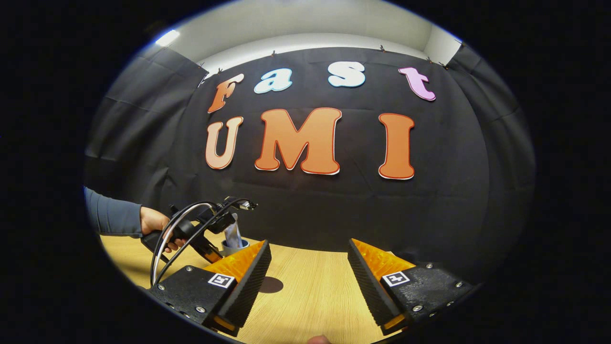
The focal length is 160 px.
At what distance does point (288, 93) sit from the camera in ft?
1.994

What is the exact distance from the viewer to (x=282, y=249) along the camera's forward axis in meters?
0.577

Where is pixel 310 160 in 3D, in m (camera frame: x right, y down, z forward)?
(0.013, -0.067, 0.568)

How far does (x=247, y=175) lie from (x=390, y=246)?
0.711 m

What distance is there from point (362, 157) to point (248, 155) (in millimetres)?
477

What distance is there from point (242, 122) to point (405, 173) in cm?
76.4

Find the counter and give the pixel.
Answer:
[310, 286]

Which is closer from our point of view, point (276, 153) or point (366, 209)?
point (366, 209)

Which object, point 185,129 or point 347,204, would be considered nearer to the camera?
point 347,204

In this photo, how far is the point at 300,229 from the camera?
0.597 m

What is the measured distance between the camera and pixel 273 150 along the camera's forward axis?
61.1cm

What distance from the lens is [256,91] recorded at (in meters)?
0.662

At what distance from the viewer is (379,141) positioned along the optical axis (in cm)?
50.2

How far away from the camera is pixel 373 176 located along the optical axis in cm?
51.2

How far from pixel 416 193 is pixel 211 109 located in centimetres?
122.9

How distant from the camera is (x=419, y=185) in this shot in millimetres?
461

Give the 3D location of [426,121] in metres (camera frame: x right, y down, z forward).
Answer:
(0.486, -0.255, 0.439)

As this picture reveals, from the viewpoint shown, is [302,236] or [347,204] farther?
[302,236]
